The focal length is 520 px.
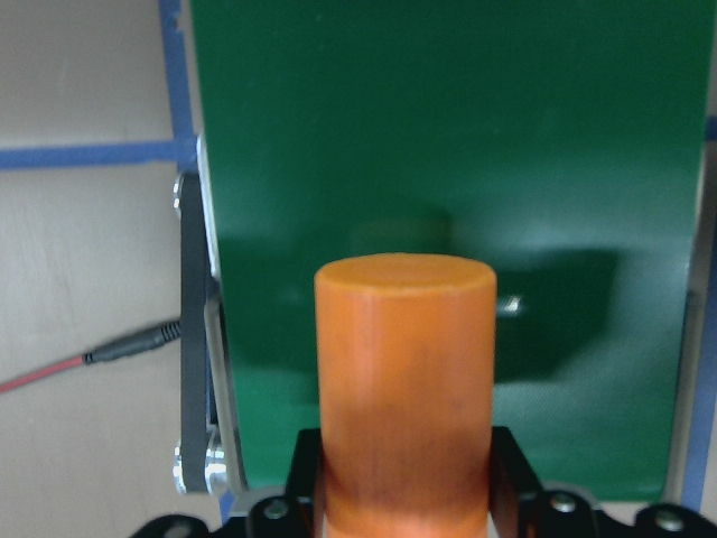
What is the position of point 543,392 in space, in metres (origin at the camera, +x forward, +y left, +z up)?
(0.175, -0.061, -0.041)

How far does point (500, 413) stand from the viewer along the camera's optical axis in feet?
0.585

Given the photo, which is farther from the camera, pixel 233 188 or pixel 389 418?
pixel 233 188

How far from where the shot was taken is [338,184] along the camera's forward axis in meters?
0.166

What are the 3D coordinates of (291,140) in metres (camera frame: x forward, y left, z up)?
(0.164, 0.022, 0.041)

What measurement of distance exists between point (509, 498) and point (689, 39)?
0.134 meters

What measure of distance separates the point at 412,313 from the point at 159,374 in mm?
198

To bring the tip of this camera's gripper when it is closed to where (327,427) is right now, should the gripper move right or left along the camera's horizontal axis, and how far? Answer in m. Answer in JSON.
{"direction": "left", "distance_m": 0.021}

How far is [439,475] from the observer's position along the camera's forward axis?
125mm

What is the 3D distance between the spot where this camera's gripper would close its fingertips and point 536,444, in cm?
5.2

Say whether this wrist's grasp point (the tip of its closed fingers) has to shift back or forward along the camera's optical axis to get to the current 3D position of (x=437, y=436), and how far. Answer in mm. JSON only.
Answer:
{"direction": "back", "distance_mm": 36}

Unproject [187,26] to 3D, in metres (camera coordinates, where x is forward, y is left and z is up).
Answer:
(0.228, 0.076, 0.107)

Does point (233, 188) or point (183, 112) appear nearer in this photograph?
point (233, 188)

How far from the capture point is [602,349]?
6.64 inches

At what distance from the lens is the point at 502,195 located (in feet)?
0.527

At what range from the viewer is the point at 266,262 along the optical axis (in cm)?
17.4

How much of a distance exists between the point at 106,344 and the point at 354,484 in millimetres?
193

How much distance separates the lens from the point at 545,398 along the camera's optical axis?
0.175m

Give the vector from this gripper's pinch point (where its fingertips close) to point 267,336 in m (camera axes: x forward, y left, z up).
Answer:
(0.020, 0.045, 0.035)

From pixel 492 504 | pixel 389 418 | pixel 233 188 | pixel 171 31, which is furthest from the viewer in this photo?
pixel 171 31

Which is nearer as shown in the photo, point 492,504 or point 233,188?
point 492,504

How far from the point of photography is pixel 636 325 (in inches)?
6.52

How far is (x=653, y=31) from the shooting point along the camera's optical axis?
0.145 metres

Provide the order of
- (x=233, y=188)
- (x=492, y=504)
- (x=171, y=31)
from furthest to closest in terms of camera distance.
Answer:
1. (x=171, y=31)
2. (x=233, y=188)
3. (x=492, y=504)

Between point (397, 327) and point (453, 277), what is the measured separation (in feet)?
0.066

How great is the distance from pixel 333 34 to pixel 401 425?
0.371ft

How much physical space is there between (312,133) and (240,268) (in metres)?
0.051
